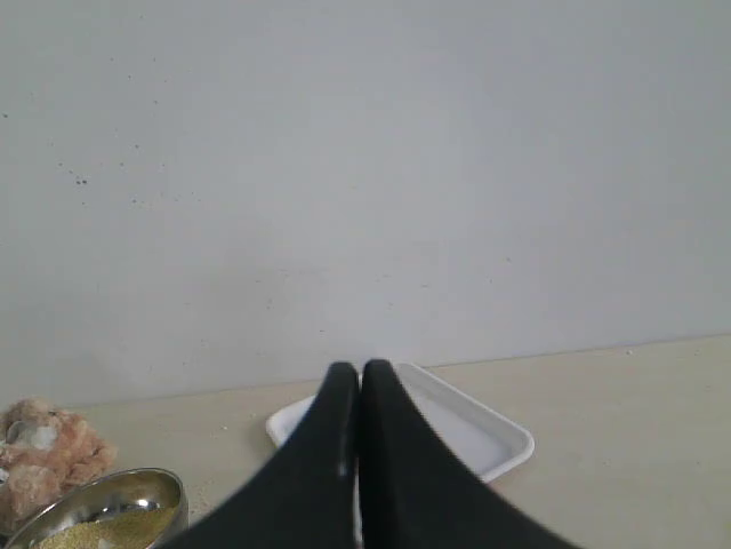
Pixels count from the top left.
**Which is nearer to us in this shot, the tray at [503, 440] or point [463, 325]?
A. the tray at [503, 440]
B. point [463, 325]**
A

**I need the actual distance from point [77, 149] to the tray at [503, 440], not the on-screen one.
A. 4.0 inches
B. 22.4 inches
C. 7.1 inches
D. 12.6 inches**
B

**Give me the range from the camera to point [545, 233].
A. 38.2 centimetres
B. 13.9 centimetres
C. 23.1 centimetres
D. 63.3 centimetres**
D

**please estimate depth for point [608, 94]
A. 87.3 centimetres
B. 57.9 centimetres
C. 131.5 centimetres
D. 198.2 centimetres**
B

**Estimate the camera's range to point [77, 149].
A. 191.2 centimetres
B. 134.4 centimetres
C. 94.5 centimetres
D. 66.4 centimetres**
D

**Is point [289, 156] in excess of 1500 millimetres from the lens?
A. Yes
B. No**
B

